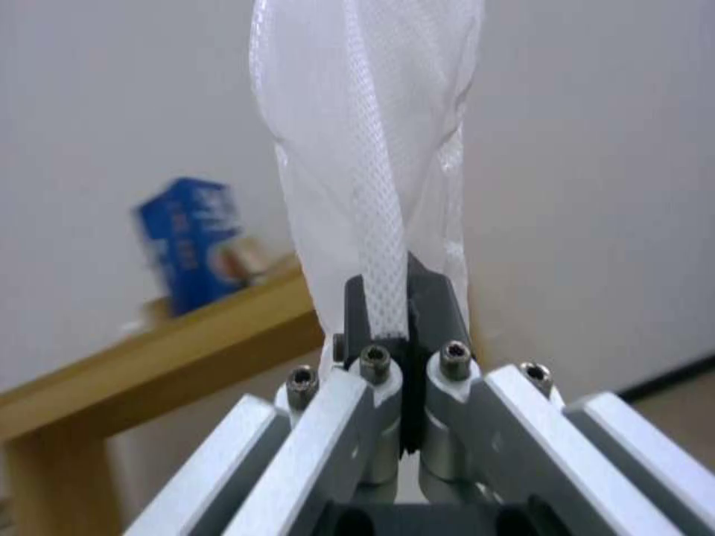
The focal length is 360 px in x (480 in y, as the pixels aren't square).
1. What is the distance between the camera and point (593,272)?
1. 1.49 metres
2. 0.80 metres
1. 1.49 metres
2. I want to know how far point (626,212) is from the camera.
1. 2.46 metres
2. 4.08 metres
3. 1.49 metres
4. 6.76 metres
3. 1.49 metres
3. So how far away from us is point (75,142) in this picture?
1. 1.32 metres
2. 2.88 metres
1. 1.32 metres
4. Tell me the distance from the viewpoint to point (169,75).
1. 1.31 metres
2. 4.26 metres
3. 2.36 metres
1. 1.31 metres
